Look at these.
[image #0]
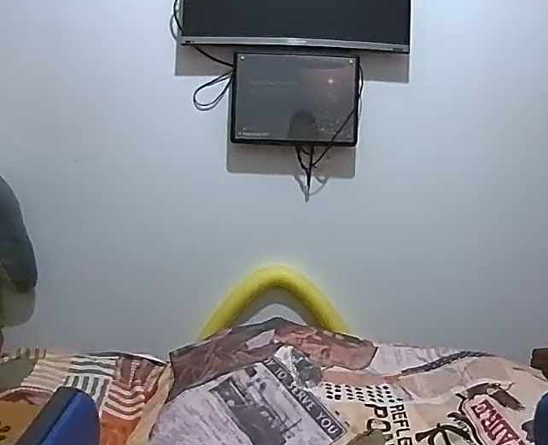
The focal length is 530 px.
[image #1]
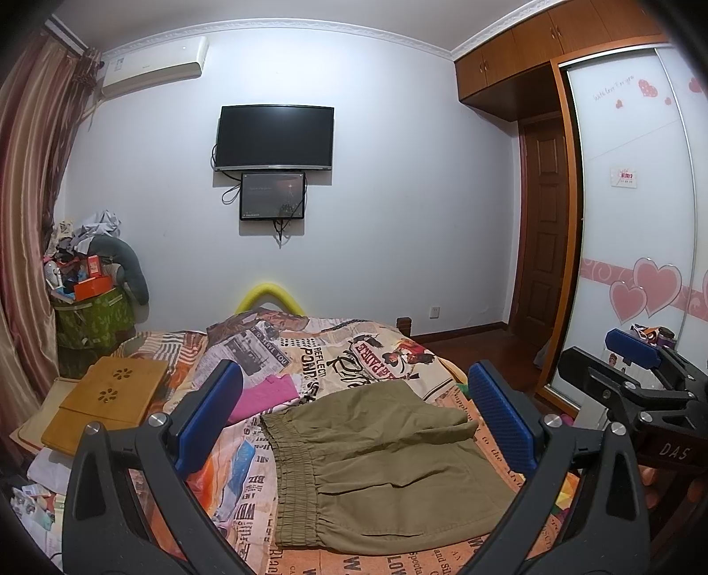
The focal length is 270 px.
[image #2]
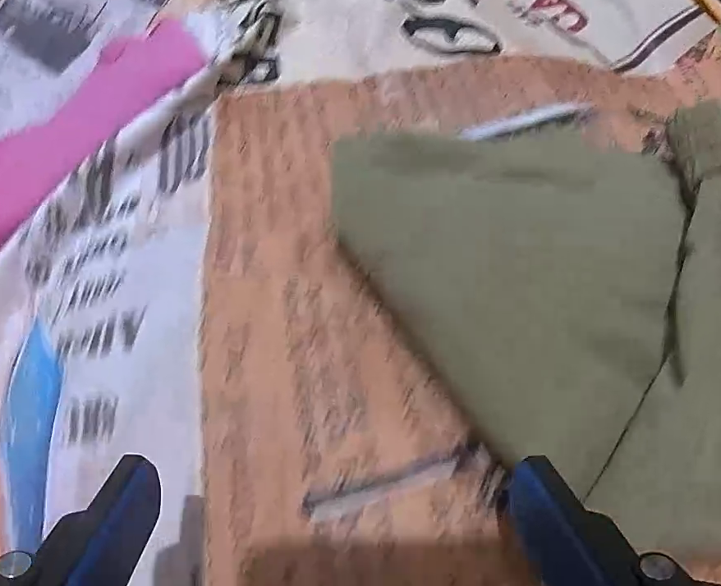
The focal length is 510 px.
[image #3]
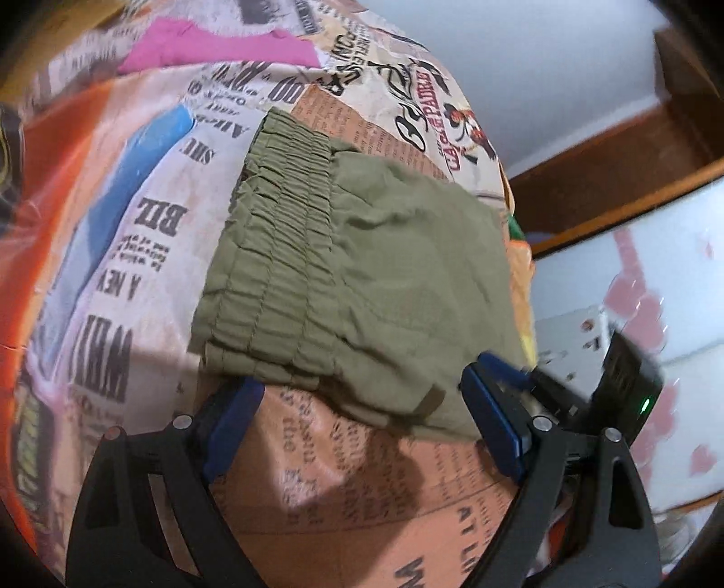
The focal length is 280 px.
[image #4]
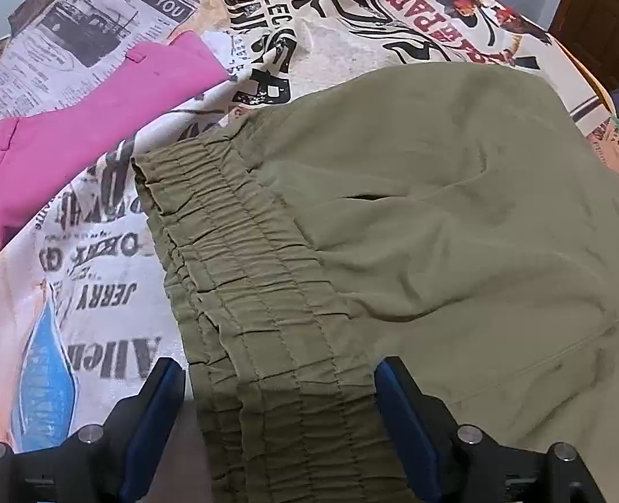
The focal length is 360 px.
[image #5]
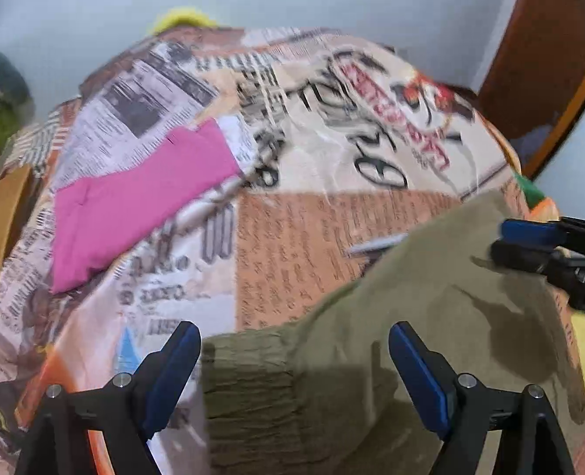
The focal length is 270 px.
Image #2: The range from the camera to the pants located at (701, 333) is 0.14 meters.
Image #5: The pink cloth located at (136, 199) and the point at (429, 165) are 0.36 meters apart.
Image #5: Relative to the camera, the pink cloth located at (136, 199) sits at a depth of 0.26 meters.
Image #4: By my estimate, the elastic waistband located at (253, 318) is 0.12 meters from the camera.
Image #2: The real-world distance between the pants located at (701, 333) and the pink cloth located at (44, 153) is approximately 0.38 meters.
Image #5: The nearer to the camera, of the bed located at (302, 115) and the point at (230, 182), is the point at (230, 182).
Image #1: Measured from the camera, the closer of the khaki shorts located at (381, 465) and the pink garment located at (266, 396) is the khaki shorts.
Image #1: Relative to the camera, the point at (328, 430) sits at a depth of 0.49 meters.
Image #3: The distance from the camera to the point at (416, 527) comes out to 0.10 meters.
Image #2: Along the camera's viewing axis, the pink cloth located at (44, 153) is 0.29 meters out.
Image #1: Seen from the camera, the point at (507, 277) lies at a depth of 2.36 meters.
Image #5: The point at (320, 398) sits 0.12 meters from the camera.
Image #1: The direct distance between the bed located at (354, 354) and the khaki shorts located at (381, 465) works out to 0.48 meters.
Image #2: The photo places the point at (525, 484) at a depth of 0.10 meters.
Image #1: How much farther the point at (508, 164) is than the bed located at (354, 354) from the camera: 1.23 meters.
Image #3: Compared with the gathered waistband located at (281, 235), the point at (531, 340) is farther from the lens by 0.33 meters.
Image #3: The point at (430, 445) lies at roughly 0.14 meters from the camera.
